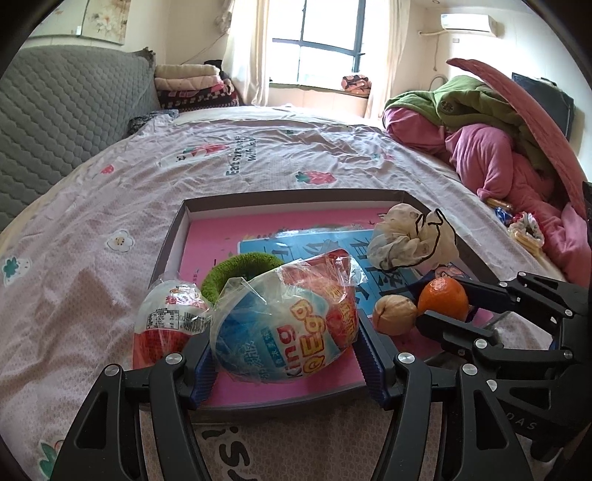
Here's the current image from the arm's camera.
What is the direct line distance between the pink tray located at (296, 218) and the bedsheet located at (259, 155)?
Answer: 24.4 cm
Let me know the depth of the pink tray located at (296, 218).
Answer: 27.0 cm
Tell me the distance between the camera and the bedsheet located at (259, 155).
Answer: 43.8 cm
